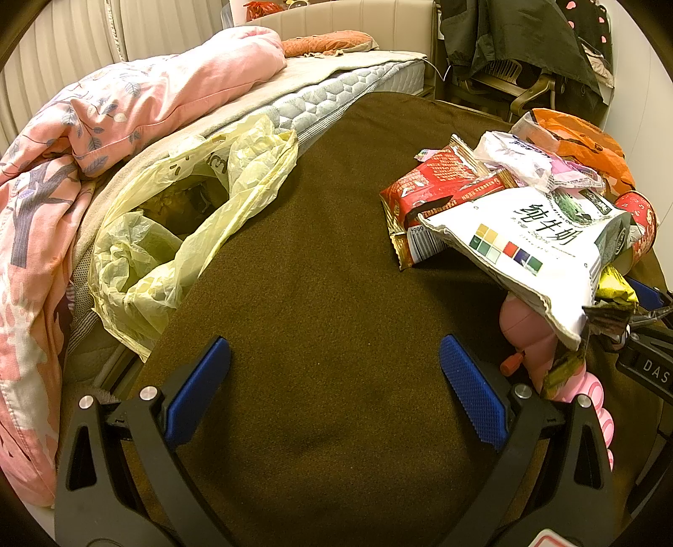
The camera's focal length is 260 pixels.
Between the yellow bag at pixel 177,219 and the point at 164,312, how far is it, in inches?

around 7.5 inches

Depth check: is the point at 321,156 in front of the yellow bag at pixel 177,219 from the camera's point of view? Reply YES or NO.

YES

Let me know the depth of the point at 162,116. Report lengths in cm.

around 28.6 centimeters

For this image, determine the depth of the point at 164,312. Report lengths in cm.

around 14.4 centimeters

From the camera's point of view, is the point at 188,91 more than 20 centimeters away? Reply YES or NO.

YES

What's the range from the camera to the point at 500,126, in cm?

around 25.1 centimeters

